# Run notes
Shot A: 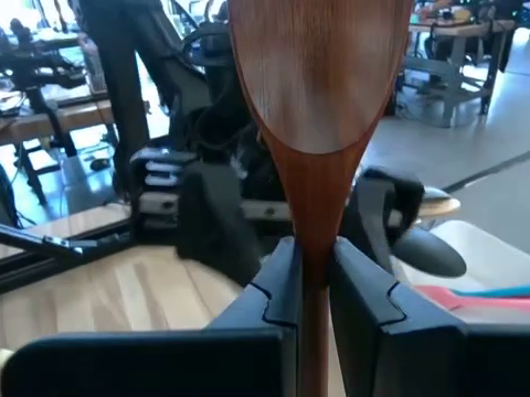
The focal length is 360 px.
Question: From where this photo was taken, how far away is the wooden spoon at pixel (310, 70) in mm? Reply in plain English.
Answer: Approximately 80 mm.

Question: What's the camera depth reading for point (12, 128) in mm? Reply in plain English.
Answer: Estimated at 1346 mm.

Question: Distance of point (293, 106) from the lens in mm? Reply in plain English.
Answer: Depth: 82 mm.

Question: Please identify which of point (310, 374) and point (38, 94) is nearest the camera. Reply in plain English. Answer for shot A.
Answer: Point (310, 374) sits closer.

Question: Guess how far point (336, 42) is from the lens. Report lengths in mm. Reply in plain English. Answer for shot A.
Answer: Roughly 78 mm.

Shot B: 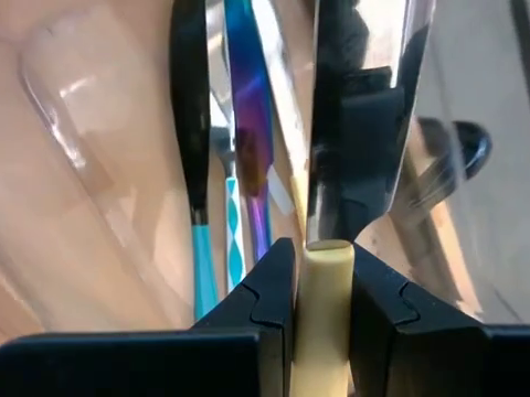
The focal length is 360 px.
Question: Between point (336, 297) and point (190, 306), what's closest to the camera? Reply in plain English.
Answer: Looks like point (336, 297).

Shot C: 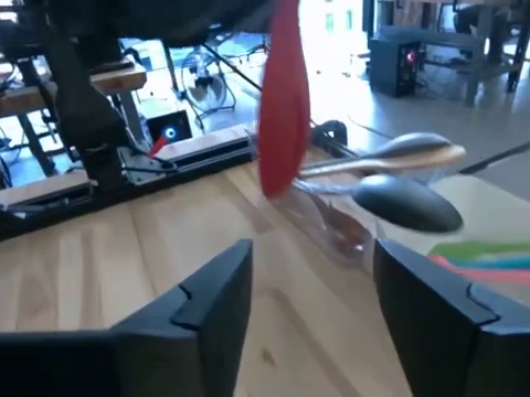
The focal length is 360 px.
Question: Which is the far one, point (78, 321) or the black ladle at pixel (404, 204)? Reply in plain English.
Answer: Looks like point (78, 321).

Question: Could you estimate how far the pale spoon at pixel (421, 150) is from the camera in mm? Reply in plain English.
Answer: Roughly 377 mm.

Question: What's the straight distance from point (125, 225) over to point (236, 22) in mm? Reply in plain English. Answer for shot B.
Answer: It comes to 124 mm.

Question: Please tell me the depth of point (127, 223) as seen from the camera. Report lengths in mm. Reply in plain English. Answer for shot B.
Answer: 202 mm or so.

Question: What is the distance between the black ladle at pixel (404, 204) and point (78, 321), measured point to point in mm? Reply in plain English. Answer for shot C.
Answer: My estimate is 348 mm.

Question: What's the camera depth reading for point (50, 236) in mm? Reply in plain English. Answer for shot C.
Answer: Looks like 532 mm.

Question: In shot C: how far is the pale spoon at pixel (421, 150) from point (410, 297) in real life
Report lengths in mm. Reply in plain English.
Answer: The distance is about 334 mm.

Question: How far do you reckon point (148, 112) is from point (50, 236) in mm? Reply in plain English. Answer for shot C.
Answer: The distance is about 1786 mm.

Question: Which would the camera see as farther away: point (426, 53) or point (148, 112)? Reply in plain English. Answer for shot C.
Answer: Point (426, 53) is farther.

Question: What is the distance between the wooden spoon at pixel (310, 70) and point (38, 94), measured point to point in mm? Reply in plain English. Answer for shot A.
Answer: Roughly 1661 mm.

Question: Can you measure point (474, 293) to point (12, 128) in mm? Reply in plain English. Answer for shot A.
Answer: 1533 mm

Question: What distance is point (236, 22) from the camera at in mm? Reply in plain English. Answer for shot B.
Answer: Somewhere near 186 mm.

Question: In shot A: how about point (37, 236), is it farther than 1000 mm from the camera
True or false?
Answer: False

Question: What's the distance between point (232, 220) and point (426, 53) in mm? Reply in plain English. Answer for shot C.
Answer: About 3618 mm, straight-line.

